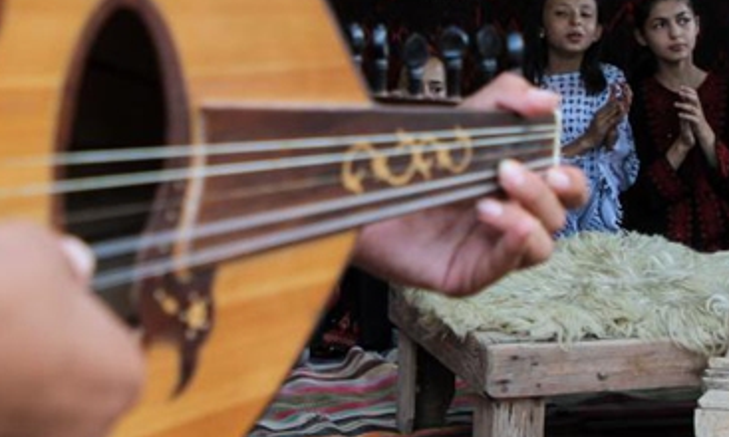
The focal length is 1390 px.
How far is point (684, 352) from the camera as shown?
338 cm

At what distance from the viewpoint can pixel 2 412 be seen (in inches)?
25.8

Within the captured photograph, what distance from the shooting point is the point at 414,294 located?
3.92 m

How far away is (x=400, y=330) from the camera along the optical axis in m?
4.24

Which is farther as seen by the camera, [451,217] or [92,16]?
[451,217]

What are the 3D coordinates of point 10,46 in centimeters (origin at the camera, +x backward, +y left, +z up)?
(-91, 23, 11)

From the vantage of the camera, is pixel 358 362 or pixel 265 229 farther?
pixel 358 362

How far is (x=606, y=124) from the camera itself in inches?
207

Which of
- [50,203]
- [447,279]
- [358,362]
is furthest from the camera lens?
[358,362]

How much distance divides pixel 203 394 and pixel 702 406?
209cm

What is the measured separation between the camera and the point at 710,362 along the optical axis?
324cm

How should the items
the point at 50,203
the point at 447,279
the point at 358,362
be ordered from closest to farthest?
1. the point at 50,203
2. the point at 447,279
3. the point at 358,362

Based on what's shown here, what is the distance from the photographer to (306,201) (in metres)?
1.16

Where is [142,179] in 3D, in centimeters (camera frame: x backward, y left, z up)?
(-98, 16, 3)

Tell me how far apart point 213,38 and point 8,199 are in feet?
0.90

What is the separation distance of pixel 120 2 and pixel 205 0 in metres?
0.10

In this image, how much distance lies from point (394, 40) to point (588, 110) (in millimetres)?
830

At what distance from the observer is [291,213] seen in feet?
3.71

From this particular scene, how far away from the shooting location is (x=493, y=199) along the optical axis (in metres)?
1.42

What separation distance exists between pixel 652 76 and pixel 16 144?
5111 mm

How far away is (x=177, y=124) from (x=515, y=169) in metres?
0.47

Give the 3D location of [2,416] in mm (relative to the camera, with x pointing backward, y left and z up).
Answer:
(-656, 168, -92)
